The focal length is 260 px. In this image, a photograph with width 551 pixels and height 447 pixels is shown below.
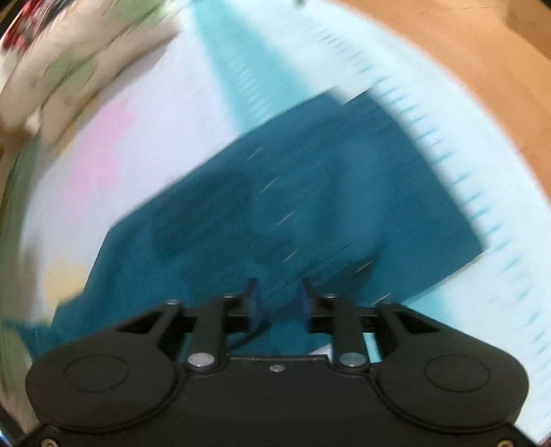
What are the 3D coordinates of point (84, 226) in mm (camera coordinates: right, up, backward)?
(-355, 4, -374)

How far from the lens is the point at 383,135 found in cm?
24.0

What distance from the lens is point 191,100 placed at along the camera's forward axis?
14.29 inches

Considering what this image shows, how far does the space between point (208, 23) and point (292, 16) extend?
21.9 centimetres

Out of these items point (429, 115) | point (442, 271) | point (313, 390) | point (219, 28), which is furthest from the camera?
point (219, 28)

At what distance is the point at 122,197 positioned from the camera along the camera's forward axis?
0.352 m

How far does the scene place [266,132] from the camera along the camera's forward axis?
0.943 ft

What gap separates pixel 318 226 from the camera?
0.231 m

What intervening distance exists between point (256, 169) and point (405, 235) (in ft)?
0.545

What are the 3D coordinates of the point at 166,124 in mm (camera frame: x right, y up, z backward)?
(-181, 168, -365)

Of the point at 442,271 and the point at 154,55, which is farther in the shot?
the point at 154,55

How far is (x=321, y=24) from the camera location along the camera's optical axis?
332mm

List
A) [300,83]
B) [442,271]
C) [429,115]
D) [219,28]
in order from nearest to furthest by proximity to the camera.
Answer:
[442,271] → [429,115] → [300,83] → [219,28]

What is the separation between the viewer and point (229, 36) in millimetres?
393

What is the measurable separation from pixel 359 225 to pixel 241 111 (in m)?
0.219

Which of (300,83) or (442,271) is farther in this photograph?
(300,83)

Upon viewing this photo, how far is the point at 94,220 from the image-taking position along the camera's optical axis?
0.365m

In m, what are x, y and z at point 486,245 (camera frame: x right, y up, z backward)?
(0.193, -0.016, -0.181)

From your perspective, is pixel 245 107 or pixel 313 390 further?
pixel 245 107

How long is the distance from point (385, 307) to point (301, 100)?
279 millimetres

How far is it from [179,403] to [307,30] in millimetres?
477

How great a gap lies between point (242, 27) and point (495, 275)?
562 mm

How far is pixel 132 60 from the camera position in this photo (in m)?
0.455
